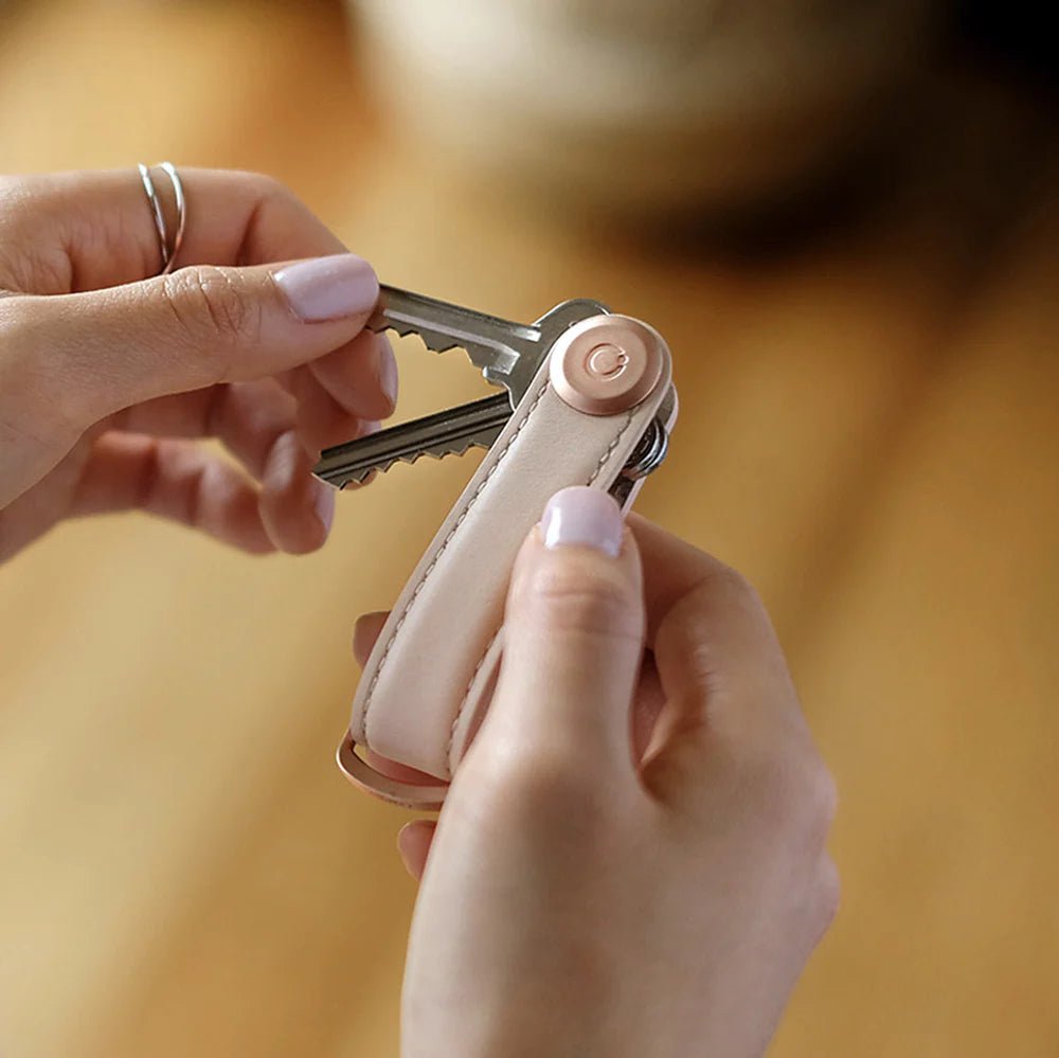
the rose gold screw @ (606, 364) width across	18 millimeters
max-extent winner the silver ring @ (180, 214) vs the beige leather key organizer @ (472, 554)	the beige leather key organizer
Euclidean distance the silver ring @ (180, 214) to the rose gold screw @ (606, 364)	100 millimeters
